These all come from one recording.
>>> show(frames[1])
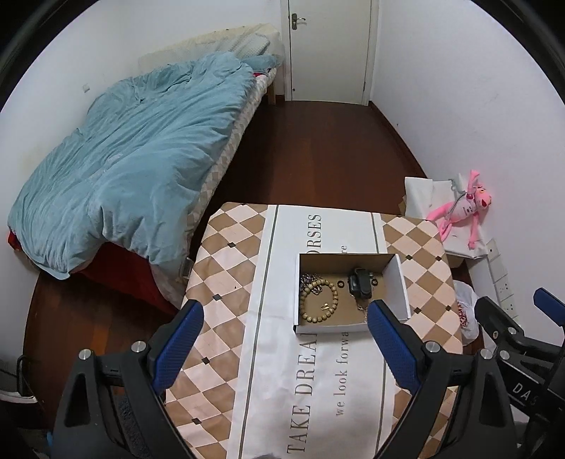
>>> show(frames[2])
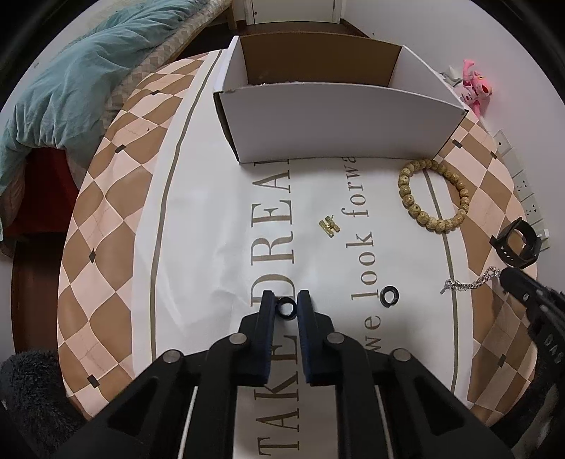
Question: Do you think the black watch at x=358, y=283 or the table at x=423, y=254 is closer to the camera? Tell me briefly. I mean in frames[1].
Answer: The black watch is nearer the lens.

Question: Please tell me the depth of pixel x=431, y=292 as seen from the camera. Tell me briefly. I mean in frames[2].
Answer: That's 5.0 inches.

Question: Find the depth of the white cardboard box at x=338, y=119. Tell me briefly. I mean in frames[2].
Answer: Its depth is about 4.9 inches.

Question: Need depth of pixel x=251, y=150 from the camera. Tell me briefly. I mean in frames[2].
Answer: The depth is 5.8 inches.

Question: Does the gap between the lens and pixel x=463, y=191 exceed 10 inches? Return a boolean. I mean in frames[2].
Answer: false

